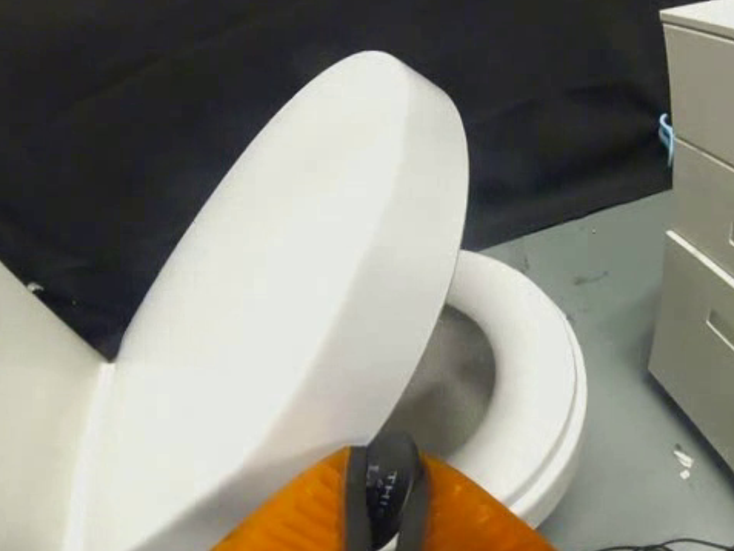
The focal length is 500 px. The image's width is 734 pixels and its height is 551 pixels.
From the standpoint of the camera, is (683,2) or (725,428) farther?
(683,2)

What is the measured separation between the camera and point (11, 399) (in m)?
0.379

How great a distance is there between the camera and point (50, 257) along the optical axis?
1024 mm

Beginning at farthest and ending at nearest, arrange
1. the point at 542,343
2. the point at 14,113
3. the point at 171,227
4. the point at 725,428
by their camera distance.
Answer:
1. the point at 171,227
2. the point at 14,113
3. the point at 725,428
4. the point at 542,343

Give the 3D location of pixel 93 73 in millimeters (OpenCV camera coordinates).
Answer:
(-511, -422, 761)

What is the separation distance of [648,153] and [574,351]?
1.058 m

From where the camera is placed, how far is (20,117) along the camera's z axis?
780 millimetres

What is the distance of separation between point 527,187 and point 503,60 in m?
0.361

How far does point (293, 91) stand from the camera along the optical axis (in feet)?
2.887

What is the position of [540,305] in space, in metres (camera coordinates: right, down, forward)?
(0.141, 0.029, 0.392)

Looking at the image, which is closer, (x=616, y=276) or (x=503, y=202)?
(x=616, y=276)

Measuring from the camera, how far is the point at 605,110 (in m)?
1.019

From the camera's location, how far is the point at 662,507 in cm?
54.8

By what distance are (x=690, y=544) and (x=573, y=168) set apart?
3.171 feet

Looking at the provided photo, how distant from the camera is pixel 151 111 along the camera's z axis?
2.775 feet

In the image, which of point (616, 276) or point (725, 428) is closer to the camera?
point (725, 428)

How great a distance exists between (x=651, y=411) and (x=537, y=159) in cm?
69.6

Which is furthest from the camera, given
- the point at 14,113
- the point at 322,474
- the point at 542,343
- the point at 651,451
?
the point at 14,113

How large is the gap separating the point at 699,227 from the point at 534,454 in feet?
1.069

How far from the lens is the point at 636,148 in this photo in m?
1.112

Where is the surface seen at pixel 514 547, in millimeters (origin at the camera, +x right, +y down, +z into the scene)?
(32, 68, 91)

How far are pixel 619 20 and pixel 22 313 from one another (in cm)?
121.4

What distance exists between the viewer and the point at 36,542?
0.307 metres
